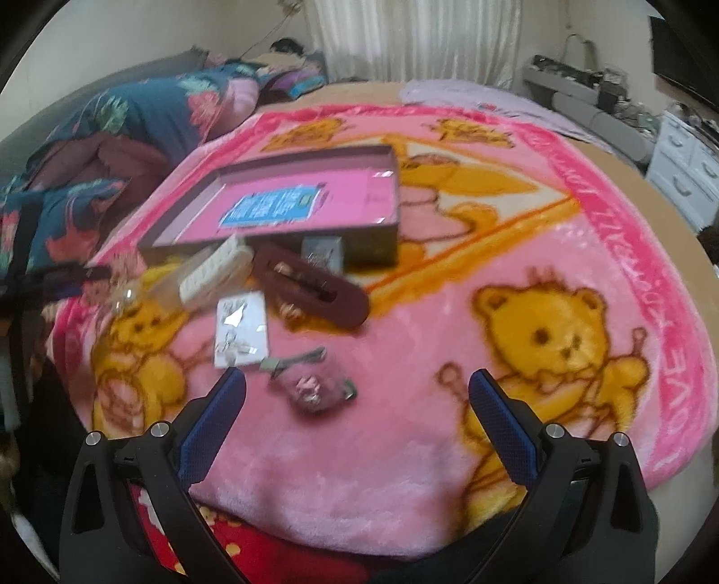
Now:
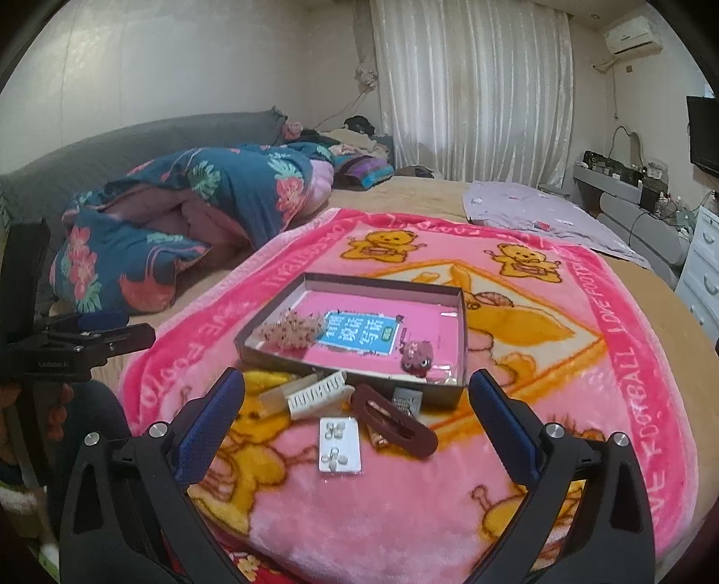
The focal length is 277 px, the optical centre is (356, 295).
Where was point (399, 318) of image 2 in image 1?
[320, 185]
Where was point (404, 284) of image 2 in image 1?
[324, 152]
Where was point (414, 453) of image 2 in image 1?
[341, 324]
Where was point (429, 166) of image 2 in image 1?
[365, 76]
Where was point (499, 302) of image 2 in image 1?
[441, 161]
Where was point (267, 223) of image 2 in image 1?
[182, 139]
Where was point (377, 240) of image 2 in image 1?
[301, 131]
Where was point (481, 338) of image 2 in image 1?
[422, 191]
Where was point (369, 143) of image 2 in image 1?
[298, 61]
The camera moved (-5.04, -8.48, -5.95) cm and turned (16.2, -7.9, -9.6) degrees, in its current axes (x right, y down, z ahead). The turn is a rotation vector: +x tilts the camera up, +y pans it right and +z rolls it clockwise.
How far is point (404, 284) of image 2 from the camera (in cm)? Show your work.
Same point in image 1: (324, 152)
Lens distortion: too large to triangulate
Depth by eye ≈ 48.4 cm
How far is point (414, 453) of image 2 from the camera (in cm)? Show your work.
Same point in image 1: (341, 324)
Lens distortion: too large to triangulate
Depth by eye ≈ 23.6 cm
